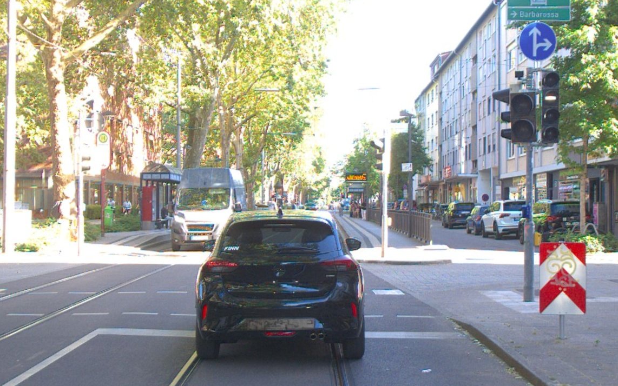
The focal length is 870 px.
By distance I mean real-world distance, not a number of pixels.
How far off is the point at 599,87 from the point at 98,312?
20.2 meters

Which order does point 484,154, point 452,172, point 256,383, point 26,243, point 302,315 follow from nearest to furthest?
point 256,383 → point 302,315 → point 26,243 → point 484,154 → point 452,172

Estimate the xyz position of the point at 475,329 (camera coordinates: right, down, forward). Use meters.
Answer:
(2.01, 1.57, 10.54)

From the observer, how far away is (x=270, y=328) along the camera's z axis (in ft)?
26.2

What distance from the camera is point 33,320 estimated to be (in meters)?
11.7

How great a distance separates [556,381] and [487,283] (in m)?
9.25

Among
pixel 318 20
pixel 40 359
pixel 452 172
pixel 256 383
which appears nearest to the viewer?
pixel 256 383

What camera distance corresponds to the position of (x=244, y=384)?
759 centimetres

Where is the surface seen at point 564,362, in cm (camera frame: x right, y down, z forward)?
(237, 150, 807)

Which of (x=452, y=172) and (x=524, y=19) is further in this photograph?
(x=452, y=172)

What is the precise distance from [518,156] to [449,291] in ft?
138

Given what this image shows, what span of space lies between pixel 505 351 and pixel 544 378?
143cm

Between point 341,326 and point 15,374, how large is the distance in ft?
9.64

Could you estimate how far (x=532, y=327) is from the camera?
10.1 meters

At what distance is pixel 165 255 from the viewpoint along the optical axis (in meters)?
25.5

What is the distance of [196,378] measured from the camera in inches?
305

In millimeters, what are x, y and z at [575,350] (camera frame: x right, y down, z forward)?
(2705, 1524, 8852)

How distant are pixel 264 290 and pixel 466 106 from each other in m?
70.9

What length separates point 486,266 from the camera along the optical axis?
20.6m

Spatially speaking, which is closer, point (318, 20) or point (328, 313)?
point (328, 313)

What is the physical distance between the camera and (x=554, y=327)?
9.69 meters

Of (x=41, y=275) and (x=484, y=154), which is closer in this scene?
(x=41, y=275)

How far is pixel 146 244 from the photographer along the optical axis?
29.4 m
